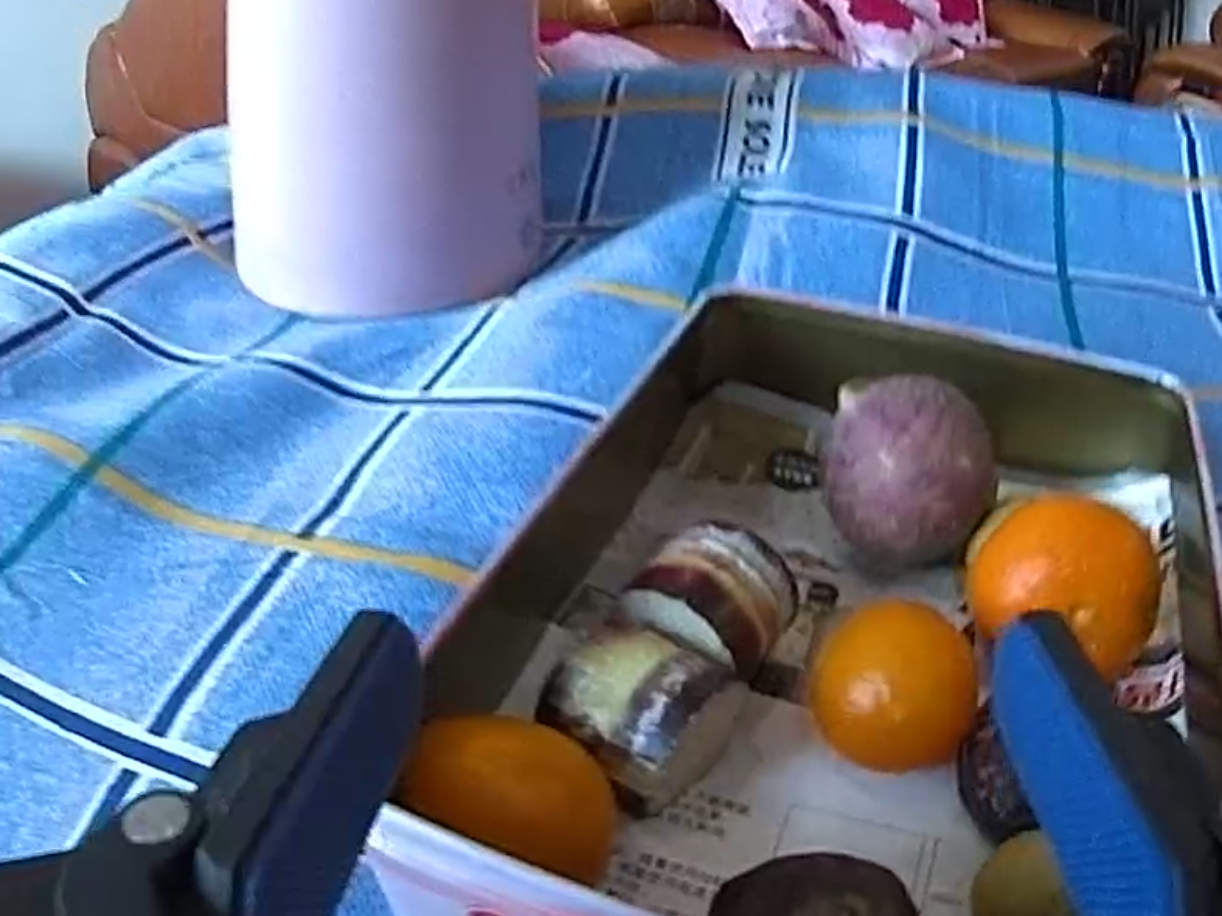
<question>Imagine showing someone this image flipped left-to-right; which object would they see farther left, the tall pink kettle or the yellow-green fruit near (1019, 901)?</question>
<answer>the yellow-green fruit</answer>
<question>Which is nearer the right edge of the frame, the yellow-green fruit near (1019, 901) or the tall pink kettle?</question>
<answer>the yellow-green fruit</answer>
<question>If a second camera were placed far out along the first camera's view direction, facing back at it, which object would it see as more distant, the yellow-green fruit near (1019, 901) or the tall pink kettle?</question>
<answer>the yellow-green fruit</answer>
<question>With the least rotation, the arm should get the round purple fruit near (910, 474) off the edge of the image. Should the camera yaw right or left?</question>
<answer>left</answer>
<question>Suppose the round purple fruit near (910, 474) exactly fills one box and the tall pink kettle exactly fills another. Which box holds the round purple fruit near (910, 474), the bigger box or the smaller box?</question>
<answer>the smaller box</answer>
<question>Would lifting the round purple fruit near (910, 474) straight up in the picture leave it on the right side of the image?</question>
<answer>yes</answer>
